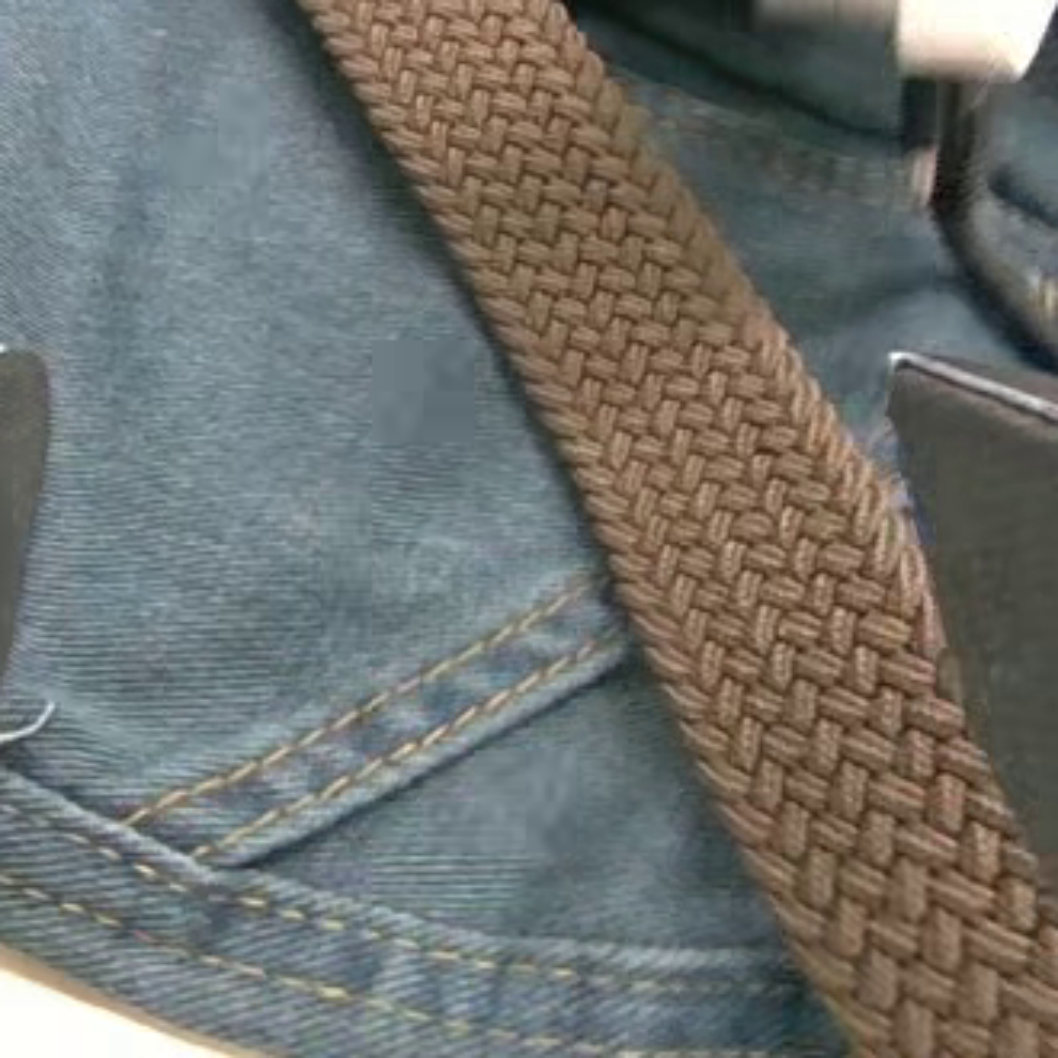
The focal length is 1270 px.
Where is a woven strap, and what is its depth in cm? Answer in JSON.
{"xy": [761, 553], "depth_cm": 14.7}
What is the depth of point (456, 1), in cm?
19.2
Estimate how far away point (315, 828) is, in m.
0.133
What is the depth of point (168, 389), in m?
0.158
